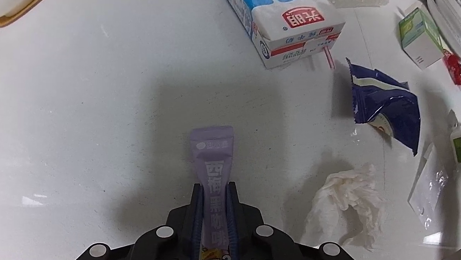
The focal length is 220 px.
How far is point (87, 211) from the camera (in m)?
0.133
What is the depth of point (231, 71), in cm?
16.2
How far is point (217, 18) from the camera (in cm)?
17.5
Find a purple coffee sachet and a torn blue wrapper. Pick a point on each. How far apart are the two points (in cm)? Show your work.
Purple coffee sachet: at (211, 144), depth ≈ 13.1 cm
Torn blue wrapper: at (384, 102), depth ≈ 11.7 cm
Difference in the image plane ≈ 12.5 cm
Depth difference = 13.1 - 11.7 = 1.4 cm
Straight-line distance = √(difference in the image plane² + depth difference²) = √(12.5² + 1.4²) = 12.6 cm
